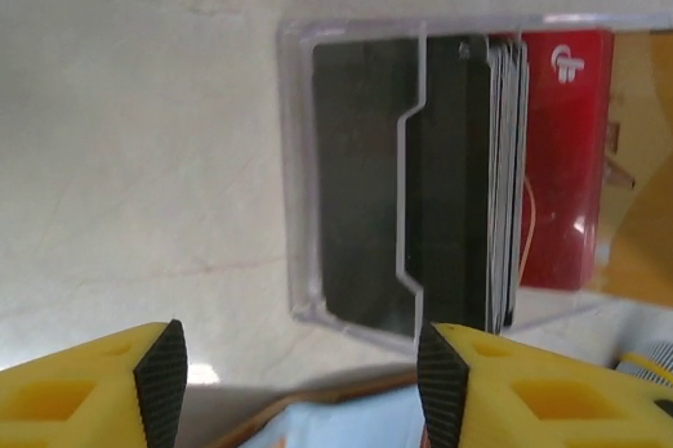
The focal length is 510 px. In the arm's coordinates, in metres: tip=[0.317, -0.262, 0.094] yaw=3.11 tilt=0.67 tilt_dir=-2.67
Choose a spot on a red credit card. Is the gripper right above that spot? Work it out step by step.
Red credit card: at (570, 61)
Spot straight below the gripper: (161, 245)
Error right in the image ≈ 0.107 m
Error up in the image ≈ 0.054 m
Image right, in the arm's axes = (cos(yaw), sin(yaw)) = (cos(3.11), sin(3.11)) = (-1.000, 0.032)
Image up, in the arm's axes = (-sin(yaw), cos(yaw)) = (-0.032, -1.000)
Move = error right × image right + error up × image up = 0.107 × (-1.000, 0.032) + 0.054 × (-0.032, -1.000) = (-0.109, -0.051) m
New position = tip + move = (0.317, -0.262) + (-0.109, -0.051) = (0.208, -0.313) m
Distance to move = √((-0.109)² + (-0.051)²) = 0.120 m
Lined up (within 0.02 m)? 0.120 ≥ 0.02, so no
